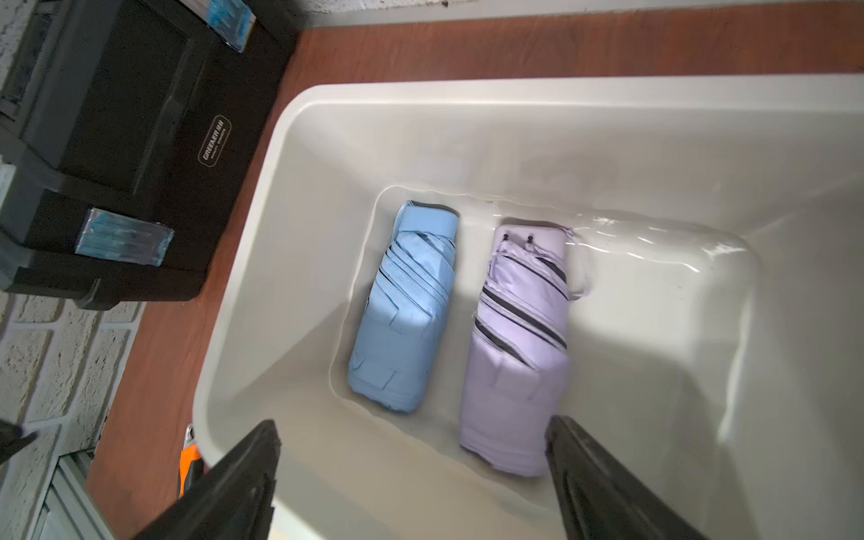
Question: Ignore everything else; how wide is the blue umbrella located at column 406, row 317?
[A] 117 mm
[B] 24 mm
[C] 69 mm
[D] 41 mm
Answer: C

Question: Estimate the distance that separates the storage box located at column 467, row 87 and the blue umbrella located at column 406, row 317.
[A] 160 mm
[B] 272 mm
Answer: A

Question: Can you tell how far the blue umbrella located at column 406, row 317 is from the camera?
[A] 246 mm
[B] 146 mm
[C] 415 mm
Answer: A

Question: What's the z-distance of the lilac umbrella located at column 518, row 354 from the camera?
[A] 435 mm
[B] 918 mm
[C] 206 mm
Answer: C

